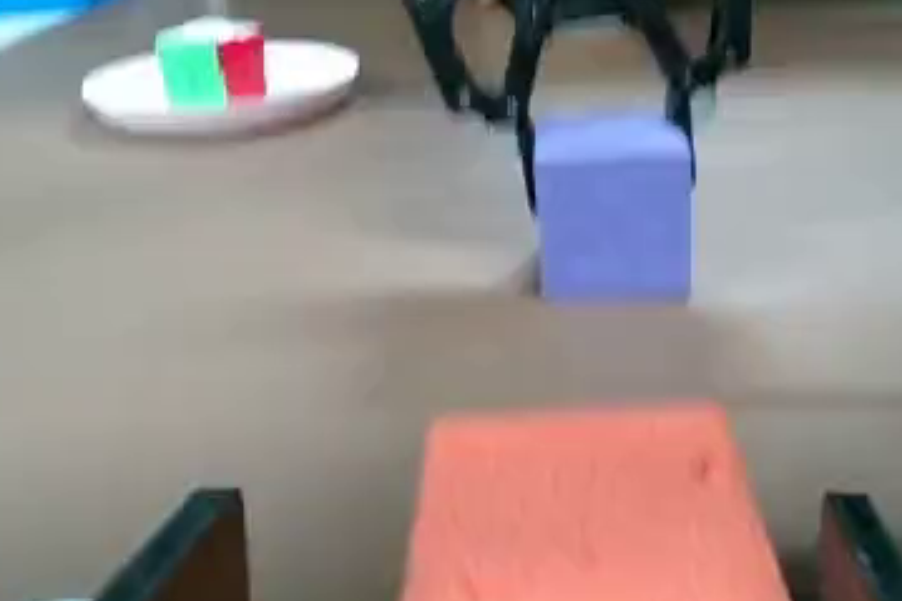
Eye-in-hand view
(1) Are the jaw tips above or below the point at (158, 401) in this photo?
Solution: The jaw tips appear below the point at (158, 401) in the photo.
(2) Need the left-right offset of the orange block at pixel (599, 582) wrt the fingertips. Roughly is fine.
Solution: Roughly 1 cm to the right.
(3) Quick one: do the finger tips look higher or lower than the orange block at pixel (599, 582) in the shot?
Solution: In the shot, the finger tips appear higher than the orange block at pixel (599, 582).
